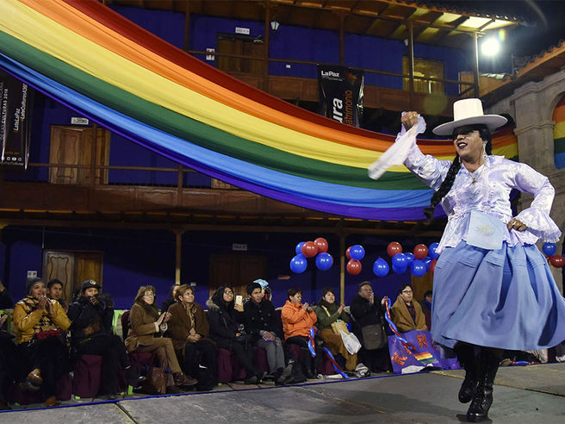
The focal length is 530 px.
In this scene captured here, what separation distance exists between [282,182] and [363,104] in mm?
9392

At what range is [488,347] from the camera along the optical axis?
2.58 meters

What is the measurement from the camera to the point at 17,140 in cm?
1154

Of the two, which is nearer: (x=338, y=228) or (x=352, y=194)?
(x=352, y=194)

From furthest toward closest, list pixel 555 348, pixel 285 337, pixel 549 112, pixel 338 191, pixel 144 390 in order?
pixel 549 112 → pixel 555 348 → pixel 285 337 → pixel 144 390 → pixel 338 191

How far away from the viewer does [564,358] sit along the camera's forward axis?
816cm

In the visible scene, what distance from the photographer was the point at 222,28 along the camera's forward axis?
13.9 m

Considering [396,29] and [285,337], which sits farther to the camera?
[396,29]

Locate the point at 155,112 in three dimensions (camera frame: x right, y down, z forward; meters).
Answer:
(-0.78, -0.61, 3.27)

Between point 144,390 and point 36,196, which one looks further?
point 36,196

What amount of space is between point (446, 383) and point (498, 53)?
12924mm

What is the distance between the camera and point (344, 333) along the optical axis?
274 inches

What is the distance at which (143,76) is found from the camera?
10.6ft

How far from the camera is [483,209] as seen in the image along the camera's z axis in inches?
108

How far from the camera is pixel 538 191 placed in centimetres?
281

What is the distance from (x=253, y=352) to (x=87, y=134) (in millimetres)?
9122

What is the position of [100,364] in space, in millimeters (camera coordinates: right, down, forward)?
(-1760, 1477, 5110)

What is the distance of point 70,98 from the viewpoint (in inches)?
120

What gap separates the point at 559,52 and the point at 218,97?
881 centimetres

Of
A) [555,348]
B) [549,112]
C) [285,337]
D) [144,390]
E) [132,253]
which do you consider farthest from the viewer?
[132,253]

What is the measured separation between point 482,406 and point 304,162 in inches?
79.6

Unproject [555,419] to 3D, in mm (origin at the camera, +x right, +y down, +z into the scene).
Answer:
(1312, 998, 2609)

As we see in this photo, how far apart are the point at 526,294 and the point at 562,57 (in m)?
9.40
